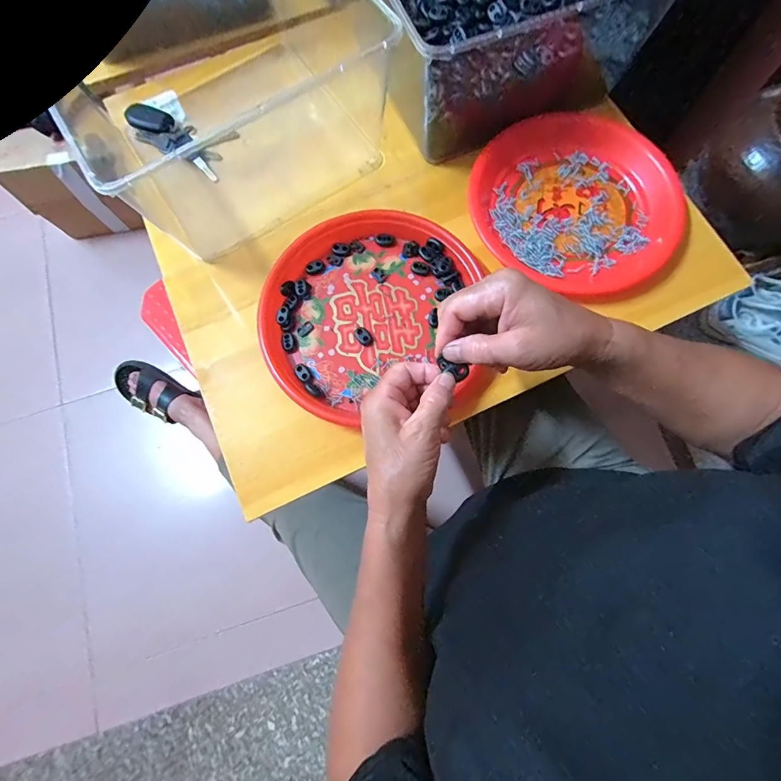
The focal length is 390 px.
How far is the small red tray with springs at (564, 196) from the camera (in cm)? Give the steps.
Opposite edges: (467, 203), (686, 203)
Actual size: about 25.1 cm
Size in the image = 686 - 467 = 219 px
Depth = focal length * actual size / size in the image = 390 * 25.1 / 219 = 44.7 cm
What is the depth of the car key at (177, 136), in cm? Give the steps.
Opposite edges: (127, 108), (221, 160)
Actual size: about 13.7 cm
Size in the image = sqrt((221 - 127)^2 + (160 - 108)^2) = 107 px
Depth = focal length * actual size / size in the image = 390 * 13.7 / 107 = 49.9 cm
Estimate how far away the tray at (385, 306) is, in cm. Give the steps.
Opposite edges: (280, 387), (441, 226)
Actual size: about 24.4 cm
Size in the image = sqrt((441 - 280)^2 + (387 - 226)^2) = 228 px
Depth = focal length * actual size / size in the image = 390 * 24.4 / 228 = 41.7 cm
